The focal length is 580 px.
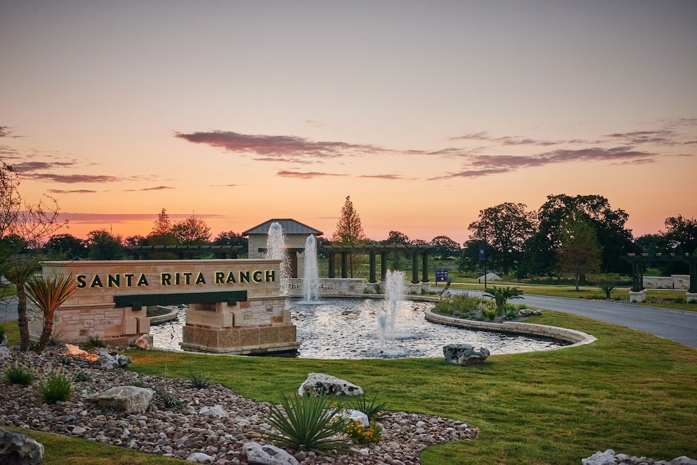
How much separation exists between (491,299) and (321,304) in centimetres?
1153

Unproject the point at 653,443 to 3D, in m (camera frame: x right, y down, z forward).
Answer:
(5.20, 3.61, 9.94)

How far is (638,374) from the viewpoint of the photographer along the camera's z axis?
15.6m

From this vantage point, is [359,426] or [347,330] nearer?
[359,426]

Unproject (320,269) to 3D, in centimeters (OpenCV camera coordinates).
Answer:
(-378, 496, 7788)

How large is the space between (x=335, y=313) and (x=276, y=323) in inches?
467

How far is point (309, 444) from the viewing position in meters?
8.60

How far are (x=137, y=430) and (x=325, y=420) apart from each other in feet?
9.49

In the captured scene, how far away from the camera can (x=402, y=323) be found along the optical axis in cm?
2984

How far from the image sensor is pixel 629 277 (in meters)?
61.8

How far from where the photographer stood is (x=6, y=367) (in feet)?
40.6

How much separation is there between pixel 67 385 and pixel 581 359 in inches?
559

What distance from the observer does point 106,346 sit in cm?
1978

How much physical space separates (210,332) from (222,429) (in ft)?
42.7

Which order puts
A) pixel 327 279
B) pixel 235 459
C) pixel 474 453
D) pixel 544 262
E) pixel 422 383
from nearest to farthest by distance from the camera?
pixel 235 459
pixel 474 453
pixel 422 383
pixel 327 279
pixel 544 262

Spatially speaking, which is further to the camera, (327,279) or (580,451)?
(327,279)

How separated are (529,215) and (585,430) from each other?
230 feet

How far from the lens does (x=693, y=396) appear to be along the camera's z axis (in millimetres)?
13156

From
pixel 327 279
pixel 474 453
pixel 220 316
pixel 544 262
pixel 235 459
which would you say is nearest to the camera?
pixel 235 459

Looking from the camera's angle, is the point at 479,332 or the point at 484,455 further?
the point at 479,332

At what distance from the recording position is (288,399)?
40.6 feet

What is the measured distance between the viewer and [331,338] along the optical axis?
81.5 ft

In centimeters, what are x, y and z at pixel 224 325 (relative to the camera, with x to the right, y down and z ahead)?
(-465, 350, 2194)
